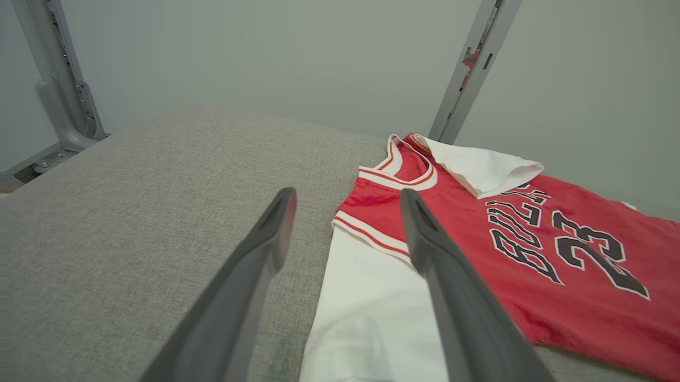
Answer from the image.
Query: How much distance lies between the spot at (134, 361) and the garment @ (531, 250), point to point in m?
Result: 0.317 m
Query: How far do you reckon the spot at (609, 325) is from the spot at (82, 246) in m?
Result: 0.389 m
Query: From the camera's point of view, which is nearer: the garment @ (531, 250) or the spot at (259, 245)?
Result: The spot at (259, 245)
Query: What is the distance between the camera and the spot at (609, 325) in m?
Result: 0.178 m
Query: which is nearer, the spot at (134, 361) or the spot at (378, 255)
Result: The spot at (134, 361)
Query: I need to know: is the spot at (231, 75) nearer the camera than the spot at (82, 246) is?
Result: No
